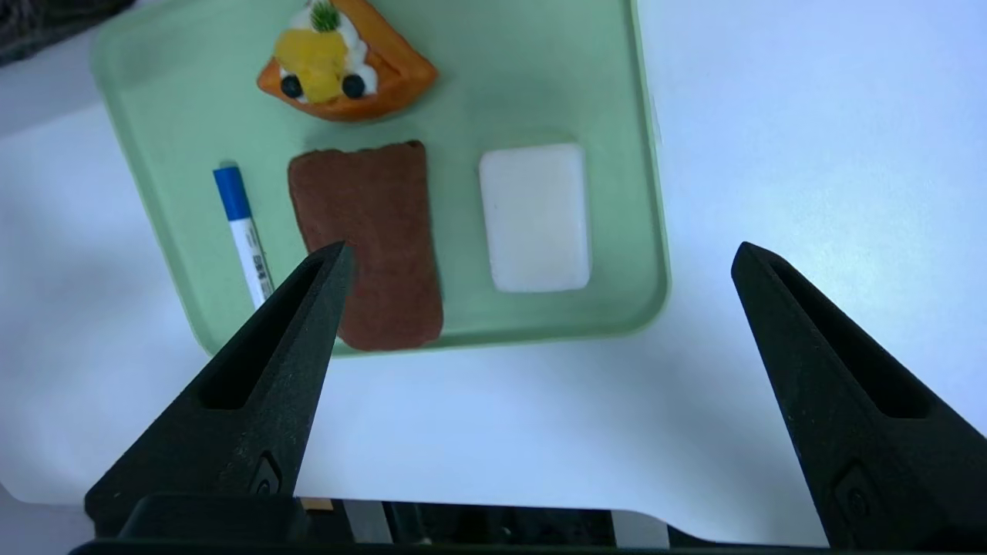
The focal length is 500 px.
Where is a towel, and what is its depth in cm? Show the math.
Location: (366, 239)
Endpoints: (355, 152), (377, 351)
Size in the image = sqrt((377 - 355)^2 + (351 - 152)^2) = 200 px
Real size: about 11.8 cm
Distance from the camera = focal length * real size / size in the image = 500 * 11.8 / 200 = 29.5 cm
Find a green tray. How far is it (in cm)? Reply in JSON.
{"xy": [632, 232], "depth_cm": 30.1}
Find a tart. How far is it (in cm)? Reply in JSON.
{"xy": [347, 65], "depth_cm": 27.0}
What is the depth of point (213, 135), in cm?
36.7
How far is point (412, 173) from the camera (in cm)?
29.3
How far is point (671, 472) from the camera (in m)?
0.342
